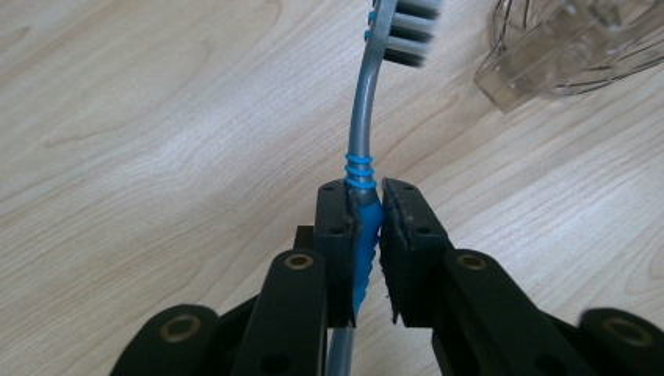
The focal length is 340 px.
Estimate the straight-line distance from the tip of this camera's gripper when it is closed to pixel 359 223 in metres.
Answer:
0.01

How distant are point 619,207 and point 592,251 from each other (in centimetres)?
2.6

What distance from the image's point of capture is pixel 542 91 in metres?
0.17

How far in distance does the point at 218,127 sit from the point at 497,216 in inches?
5.83

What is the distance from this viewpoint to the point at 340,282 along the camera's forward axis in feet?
0.27

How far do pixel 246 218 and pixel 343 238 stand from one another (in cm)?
10.2

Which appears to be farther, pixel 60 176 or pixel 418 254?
pixel 60 176

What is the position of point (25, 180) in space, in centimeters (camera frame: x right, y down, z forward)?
(-15.4, -0.3, 17.0)

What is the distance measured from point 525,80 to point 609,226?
8.5 centimetres

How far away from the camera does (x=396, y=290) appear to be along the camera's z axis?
85 millimetres

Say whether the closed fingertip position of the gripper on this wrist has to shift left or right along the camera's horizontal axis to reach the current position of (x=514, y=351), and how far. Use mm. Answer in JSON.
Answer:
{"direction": "right", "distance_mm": 16}

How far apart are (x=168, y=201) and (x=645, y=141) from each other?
24.5cm

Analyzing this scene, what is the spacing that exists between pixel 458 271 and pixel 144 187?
15.8cm

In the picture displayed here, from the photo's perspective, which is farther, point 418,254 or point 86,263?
point 86,263

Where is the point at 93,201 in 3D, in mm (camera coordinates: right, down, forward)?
(-120, 7, 170)

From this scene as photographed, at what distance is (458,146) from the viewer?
0.17 m

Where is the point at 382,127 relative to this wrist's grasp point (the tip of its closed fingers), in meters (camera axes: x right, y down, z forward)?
(0.016, -0.037, 0.060)

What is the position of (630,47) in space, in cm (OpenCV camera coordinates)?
(14.9, -6.9, 16.7)

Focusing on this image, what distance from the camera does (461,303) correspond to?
64mm

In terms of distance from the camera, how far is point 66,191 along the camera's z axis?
170 mm

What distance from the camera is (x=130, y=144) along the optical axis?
0.563 feet

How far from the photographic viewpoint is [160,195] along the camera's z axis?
170 mm

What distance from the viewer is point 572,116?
173mm

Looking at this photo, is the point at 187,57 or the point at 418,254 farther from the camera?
the point at 187,57

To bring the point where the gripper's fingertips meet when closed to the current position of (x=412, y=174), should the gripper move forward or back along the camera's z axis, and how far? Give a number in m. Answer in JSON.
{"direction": "forward", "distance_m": 0.059}
